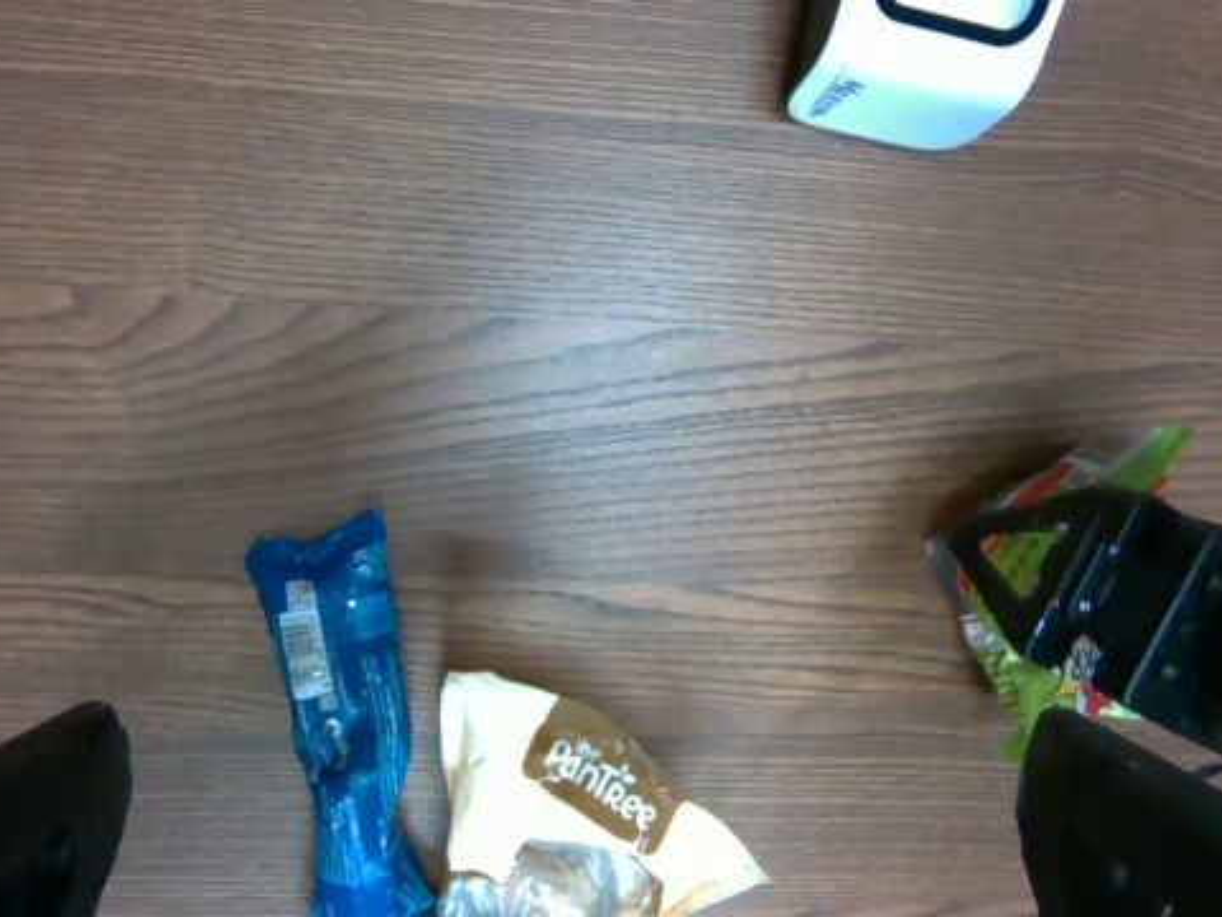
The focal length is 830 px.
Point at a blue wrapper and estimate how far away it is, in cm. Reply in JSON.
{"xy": [319, 576], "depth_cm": 34.7}
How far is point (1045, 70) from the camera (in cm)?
39.7
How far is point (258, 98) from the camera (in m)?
0.353
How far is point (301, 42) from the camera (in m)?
0.354
